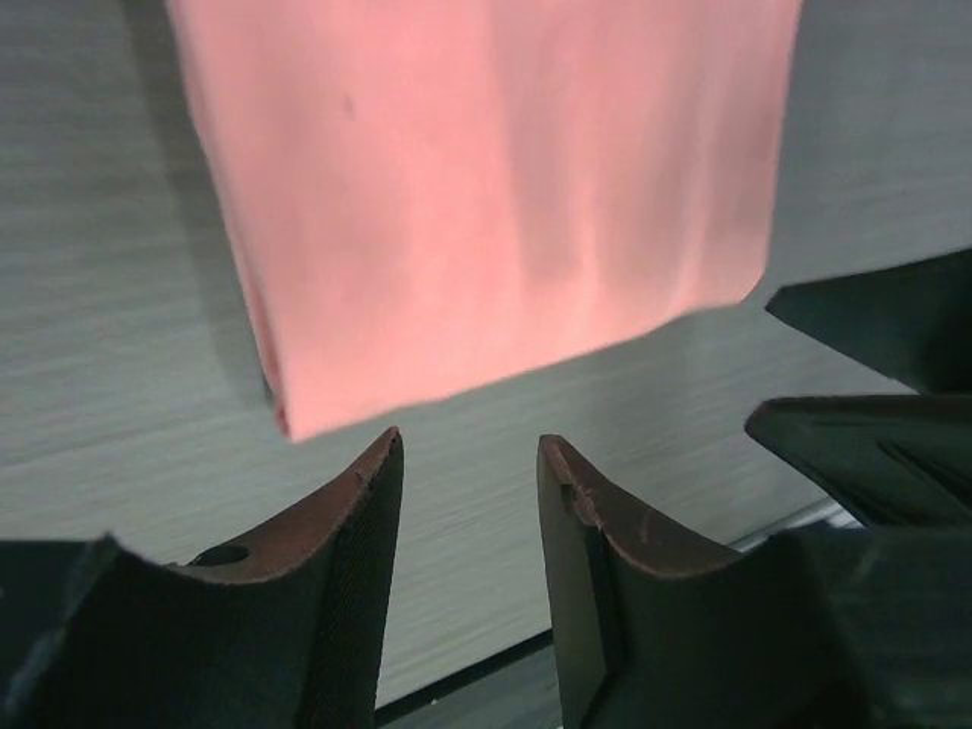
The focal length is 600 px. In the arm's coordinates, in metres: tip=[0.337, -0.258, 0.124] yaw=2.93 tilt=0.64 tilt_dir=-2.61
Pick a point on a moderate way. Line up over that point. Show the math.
Moderate way: pixel (486, 213)
Spot straight below the gripper: (372, 337)
Offset right in the image ≈ 0.045 m
Offset up in the image ≈ 0.037 m
Image right, in the arm's axes = (cos(yaw), sin(yaw)) = (cos(2.93), sin(2.93)) = (-0.978, 0.210)
Image up, in the arm's axes = (-sin(yaw), cos(yaw)) = (-0.210, -0.978)
Move = offset right × image right + offset up × image up = 0.045 × (-0.978, 0.210) + 0.037 × (-0.210, -0.978) = (-0.052, -0.027) m
Goal = tip + move = (0.337, -0.258) + (-0.052, -0.027) = (0.285, -0.285) m
Distance to move = √((-0.052)² + (-0.027)²) = 0.059 m
Lined up to begin with (within 0.02 m)? 0.059 ≥ 0.02, so no
